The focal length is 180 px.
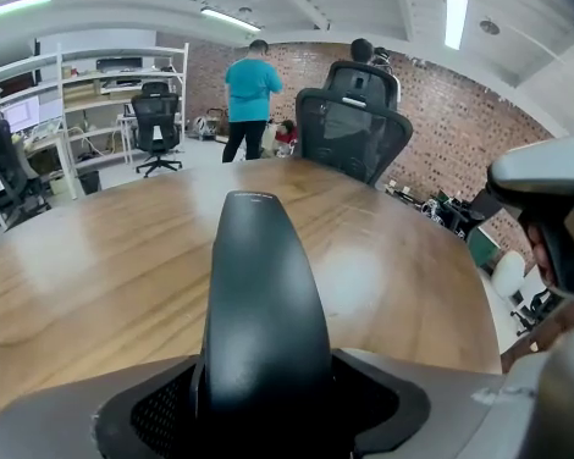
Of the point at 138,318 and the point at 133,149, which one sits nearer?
the point at 138,318

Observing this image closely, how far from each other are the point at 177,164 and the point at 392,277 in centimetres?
262.4

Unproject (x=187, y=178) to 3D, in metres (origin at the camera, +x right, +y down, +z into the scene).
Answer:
(-0.179, -0.098, 0.307)

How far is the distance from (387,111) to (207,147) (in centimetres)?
353.0

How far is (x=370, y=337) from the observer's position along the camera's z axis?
128 mm

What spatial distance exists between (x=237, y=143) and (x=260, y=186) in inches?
75.05

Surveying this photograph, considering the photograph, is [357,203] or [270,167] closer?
[357,203]

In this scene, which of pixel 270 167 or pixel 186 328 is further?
pixel 270 167

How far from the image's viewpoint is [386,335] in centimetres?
13.2

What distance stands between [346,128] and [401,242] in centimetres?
62.0

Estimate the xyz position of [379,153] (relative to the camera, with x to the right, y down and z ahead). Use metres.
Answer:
(0.391, -0.326, 0.743)

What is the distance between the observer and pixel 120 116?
1.735 metres

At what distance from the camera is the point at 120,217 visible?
0.574ft

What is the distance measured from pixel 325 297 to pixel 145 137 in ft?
7.489

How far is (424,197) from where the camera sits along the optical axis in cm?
245.0

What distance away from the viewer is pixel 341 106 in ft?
2.196

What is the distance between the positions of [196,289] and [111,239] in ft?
0.398

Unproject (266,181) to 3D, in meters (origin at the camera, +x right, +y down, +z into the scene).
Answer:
(-0.039, -0.097, 0.365)

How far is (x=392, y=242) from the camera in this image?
10.65 inches

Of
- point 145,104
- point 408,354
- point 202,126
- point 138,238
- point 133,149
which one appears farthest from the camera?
point 202,126

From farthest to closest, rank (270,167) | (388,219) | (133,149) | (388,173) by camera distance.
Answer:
(388,173) → (133,149) → (270,167) → (388,219)

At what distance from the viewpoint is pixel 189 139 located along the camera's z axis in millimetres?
3680

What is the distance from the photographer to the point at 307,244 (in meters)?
0.213
